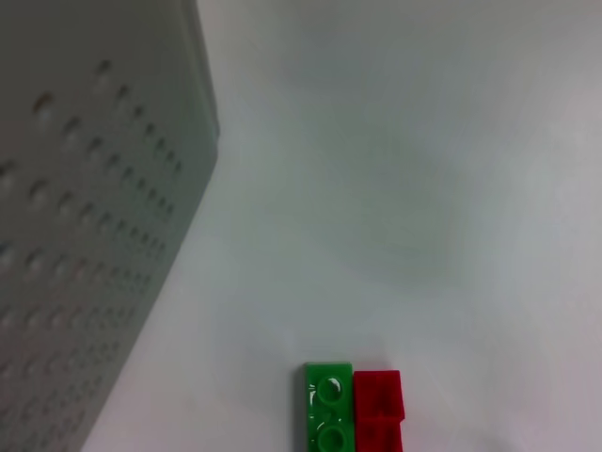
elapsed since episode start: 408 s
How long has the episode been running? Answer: It has been running for 408 s.
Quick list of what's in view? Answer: Green block, red block, dotted grey panel, pale surface
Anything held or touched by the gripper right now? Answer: Nothing that can be seen
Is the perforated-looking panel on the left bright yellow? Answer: No, the panel on the left is grey.
Which has the larger distance to the camera, the spot at column 74, row 235 or the surface at column 133, row 198? Answer: the surface at column 133, row 198
